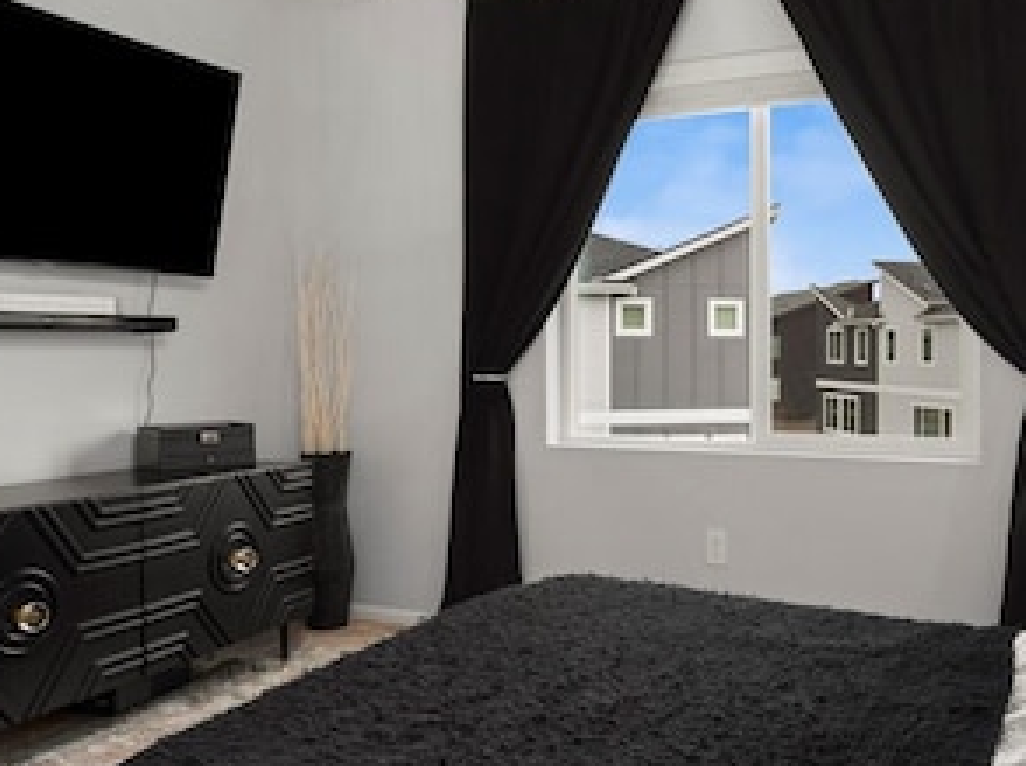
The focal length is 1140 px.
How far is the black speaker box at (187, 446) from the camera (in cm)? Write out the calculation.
Opposite edges: (132, 451), (257, 448)
Actual span ≈ 41.0 cm
Span in the image = sqrt((257 - 132)^2 + (451 - 448)^2) = 125 px
Depth = focal length * actual span / span in the image = 1140 * 41.0 / 125 = 373.9 cm
